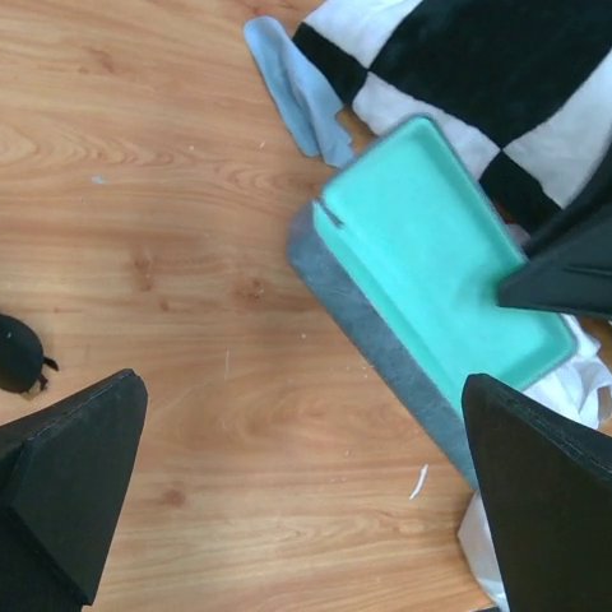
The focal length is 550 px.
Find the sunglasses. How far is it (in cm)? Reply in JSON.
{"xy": [1, 352], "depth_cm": 34.7}
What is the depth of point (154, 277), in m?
0.426
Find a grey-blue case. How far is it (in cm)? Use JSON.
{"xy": [432, 268], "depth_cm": 28.4}
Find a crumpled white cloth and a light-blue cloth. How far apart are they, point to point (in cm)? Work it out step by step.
Crumpled white cloth: pixel (571, 381), depth ≈ 49.7 cm
Light-blue cloth: pixel (301, 92), depth ≈ 48.7 cm
Difference in the image plane ≈ 35.6 cm
Depth difference = 49.7 - 48.7 = 1.0 cm
Straight-line distance = √(difference in the image plane² + depth difference²) = √(35.6² + 1.0²) = 35.6 cm
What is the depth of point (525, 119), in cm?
46.0
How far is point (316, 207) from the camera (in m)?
0.214
